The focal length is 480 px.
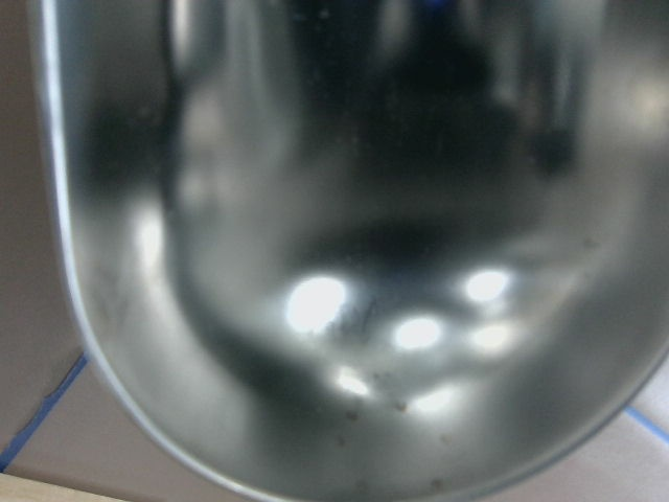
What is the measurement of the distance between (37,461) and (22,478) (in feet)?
0.07

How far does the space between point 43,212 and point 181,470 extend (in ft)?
0.79

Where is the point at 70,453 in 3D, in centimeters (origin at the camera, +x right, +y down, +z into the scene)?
(-20.4, 15.7, 37.1)

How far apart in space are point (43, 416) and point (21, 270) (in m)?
0.12

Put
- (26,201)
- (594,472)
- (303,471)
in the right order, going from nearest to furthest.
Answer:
(303,471)
(26,201)
(594,472)

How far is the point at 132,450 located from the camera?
383mm

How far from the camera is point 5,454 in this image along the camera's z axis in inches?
14.10

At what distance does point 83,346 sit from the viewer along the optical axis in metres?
0.34

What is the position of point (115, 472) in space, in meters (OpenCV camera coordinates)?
(-0.177, 0.179, 0.388)

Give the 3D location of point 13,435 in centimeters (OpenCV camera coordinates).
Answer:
(-23.7, 13.7, 35.3)

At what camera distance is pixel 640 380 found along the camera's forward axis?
210 mm

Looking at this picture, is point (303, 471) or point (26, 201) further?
point (26, 201)

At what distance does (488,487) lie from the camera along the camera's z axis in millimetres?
186

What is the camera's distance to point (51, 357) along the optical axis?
333mm

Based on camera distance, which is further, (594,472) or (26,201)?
(594,472)

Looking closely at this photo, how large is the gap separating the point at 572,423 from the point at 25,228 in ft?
1.03

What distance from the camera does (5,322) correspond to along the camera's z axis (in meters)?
0.32

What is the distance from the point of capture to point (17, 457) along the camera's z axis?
1.187 ft

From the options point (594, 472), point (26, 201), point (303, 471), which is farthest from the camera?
point (594, 472)

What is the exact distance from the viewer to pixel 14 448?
0.36 m

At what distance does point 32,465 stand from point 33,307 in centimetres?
14.2

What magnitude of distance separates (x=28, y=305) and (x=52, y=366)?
0.165 ft
